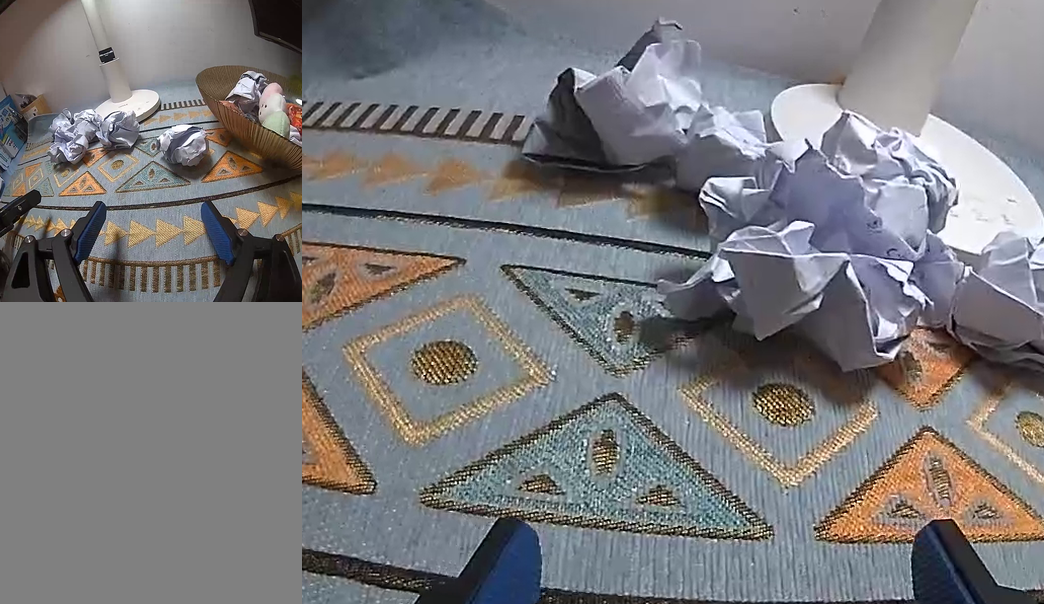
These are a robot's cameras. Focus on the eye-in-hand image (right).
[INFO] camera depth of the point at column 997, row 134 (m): 0.389
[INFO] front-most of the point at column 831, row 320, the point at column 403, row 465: point at column 403, row 465
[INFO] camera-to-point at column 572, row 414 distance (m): 0.166
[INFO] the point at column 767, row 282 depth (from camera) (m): 0.168
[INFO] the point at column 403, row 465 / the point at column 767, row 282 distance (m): 0.108
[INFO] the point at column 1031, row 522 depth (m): 0.165
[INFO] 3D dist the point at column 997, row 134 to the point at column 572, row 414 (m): 0.372
